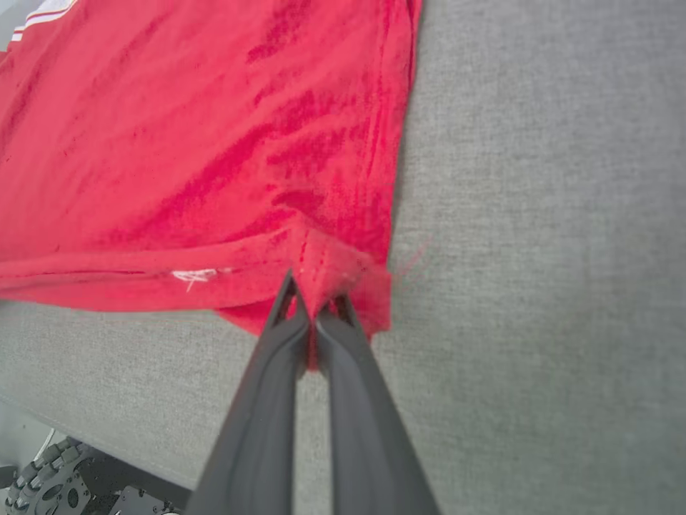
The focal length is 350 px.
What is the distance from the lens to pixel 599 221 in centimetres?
12.8

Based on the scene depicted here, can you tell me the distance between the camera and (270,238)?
15.5cm

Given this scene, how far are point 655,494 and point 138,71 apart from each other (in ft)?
1.09

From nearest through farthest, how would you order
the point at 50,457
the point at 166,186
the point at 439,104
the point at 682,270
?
the point at 682,270 < the point at 439,104 < the point at 166,186 < the point at 50,457

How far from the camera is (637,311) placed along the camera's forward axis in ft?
0.40

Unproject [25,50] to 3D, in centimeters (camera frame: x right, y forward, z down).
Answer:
(-30.4, 29.2, -19.9)

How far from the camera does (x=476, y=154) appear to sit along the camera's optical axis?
0.14m

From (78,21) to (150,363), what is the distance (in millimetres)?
304

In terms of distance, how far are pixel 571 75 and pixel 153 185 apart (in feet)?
0.68

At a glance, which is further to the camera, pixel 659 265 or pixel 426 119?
pixel 426 119

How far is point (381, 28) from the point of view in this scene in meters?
0.16

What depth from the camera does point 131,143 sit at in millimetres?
207

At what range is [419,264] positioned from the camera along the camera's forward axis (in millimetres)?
145

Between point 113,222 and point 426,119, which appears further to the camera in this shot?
point 113,222

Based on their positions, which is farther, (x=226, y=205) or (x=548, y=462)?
(x=226, y=205)

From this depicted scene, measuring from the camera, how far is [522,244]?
13.5 centimetres

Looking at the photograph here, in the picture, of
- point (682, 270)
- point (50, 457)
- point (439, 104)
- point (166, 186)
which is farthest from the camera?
point (50, 457)

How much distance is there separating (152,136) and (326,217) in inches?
5.16

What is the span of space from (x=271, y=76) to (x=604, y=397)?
194 mm

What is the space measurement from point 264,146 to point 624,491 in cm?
19.5

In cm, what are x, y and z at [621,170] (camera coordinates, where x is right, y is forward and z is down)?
(9.7, 12.8, -3.1)

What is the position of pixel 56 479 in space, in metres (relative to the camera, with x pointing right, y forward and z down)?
(-0.386, 0.423, 0.302)

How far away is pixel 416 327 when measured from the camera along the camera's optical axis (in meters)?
0.14
